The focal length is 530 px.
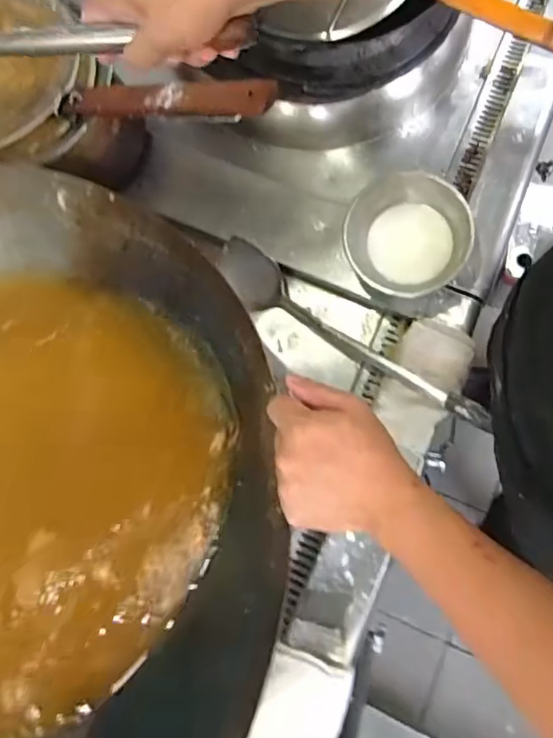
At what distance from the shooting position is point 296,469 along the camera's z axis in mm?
448

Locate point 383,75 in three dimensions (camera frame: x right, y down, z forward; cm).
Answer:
(15.3, -44.0, 70.1)

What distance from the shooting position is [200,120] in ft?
1.73

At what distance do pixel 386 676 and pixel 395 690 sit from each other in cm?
2.9

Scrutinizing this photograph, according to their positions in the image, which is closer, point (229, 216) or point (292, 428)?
point (292, 428)

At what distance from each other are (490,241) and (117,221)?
0.46 metres

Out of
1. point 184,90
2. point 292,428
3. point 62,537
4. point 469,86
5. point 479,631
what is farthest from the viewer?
point 469,86

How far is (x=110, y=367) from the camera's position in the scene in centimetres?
71.7

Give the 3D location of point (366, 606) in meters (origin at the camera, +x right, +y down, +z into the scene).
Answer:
(0.121, 0.262, 0.716)

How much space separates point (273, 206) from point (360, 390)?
29.8cm

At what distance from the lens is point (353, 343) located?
743 mm

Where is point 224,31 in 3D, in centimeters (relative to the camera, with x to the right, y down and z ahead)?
(-4.2, -26.9, 38.9)

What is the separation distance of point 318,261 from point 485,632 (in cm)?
52.4

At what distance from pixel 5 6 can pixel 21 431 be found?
539mm

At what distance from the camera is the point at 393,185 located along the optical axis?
0.66m

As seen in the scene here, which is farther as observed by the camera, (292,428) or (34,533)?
(34,533)

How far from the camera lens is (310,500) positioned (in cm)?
45.5

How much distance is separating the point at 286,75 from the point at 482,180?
1.068ft

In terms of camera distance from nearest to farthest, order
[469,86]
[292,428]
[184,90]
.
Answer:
[292,428], [184,90], [469,86]

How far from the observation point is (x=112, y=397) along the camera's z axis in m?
0.72

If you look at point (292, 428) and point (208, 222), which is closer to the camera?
point (292, 428)

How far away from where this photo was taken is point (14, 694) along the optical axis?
65.0cm

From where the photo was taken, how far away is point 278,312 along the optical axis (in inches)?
32.39
